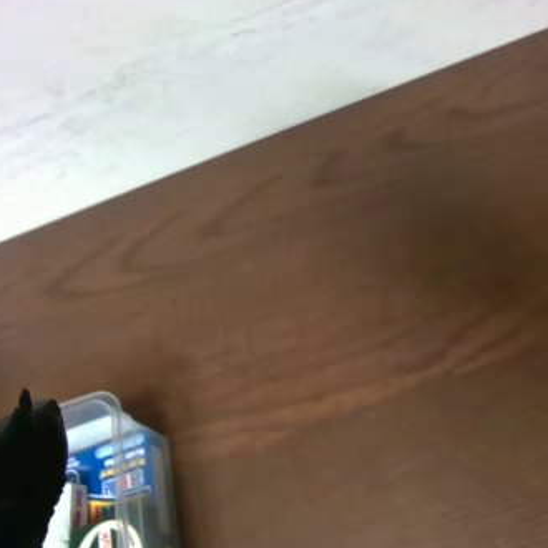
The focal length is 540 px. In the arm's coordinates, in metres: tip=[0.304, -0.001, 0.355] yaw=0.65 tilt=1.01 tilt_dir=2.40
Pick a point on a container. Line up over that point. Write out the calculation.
Container: pixel (112, 435)
Going straight down, the gripper lands: below the image
Offset right in the image ≈ -0.260 m
Offset up in the image ≈ 0.079 m
Image right, in the arm's axes = (cos(yaw), sin(yaw)) = (cos(0.65), sin(0.65)) = (0.796, 0.605)
Image up, in the arm's axes = (-sin(yaw), cos(yaw)) = (-0.605, 0.796)
Move = offset right × image right + offset up × image up = -0.260 × (0.796, 0.605) + 0.079 × (-0.605, 0.796) = (-0.255, -0.094) m
Target = tip + move = (0.304, -0.001) + (-0.255, -0.094) = (0.049, -0.095) m
Distance to move = √((-0.255)² + (-0.094)²) = 0.272 m
Lined up to begin with (within 0.02 m)? 0.272 ≥ 0.02, so no
